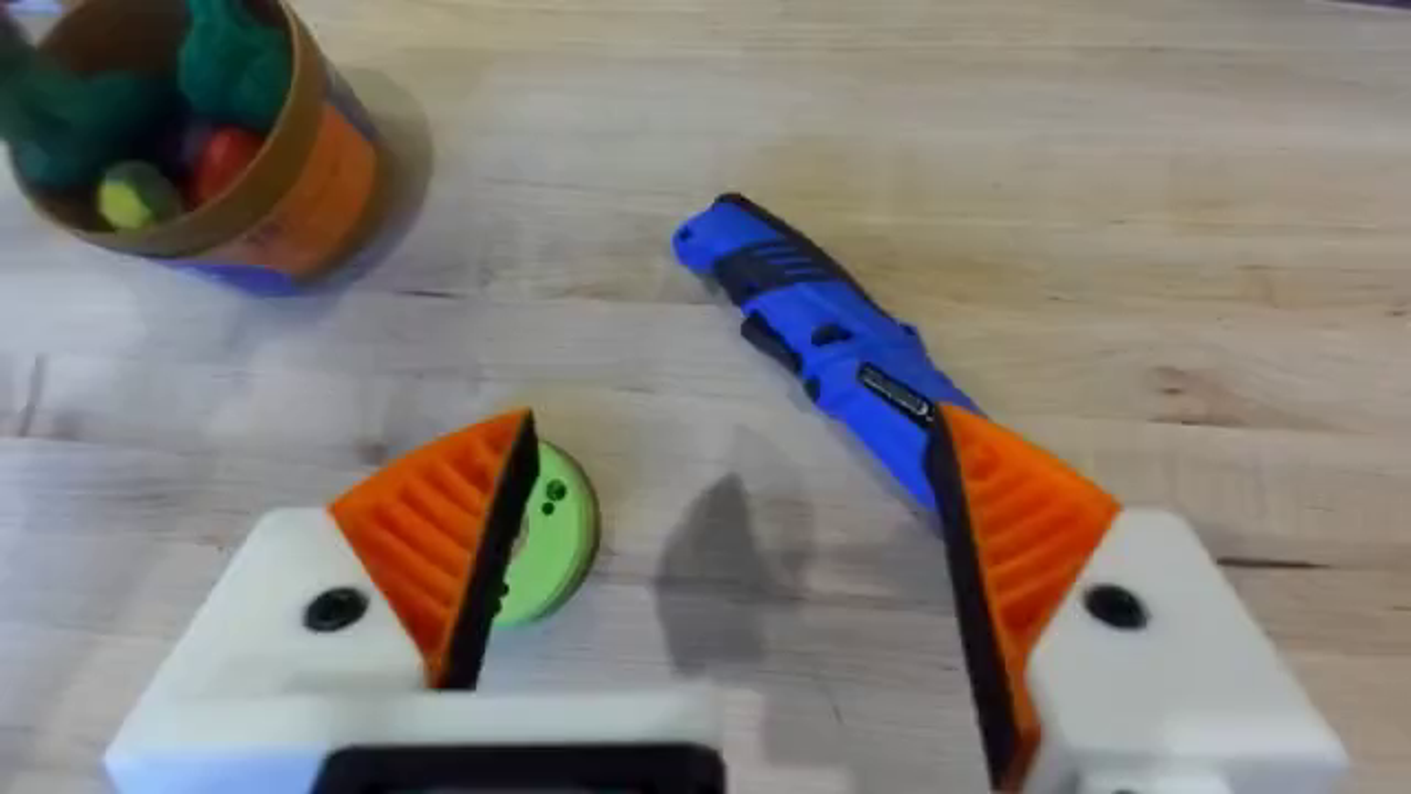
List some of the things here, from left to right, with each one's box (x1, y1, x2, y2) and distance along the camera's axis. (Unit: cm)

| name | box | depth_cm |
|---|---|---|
| yellow-green ball | [97, 161, 183, 232] | 33.6 |
| red ball | [187, 126, 265, 207] | 37.1 |

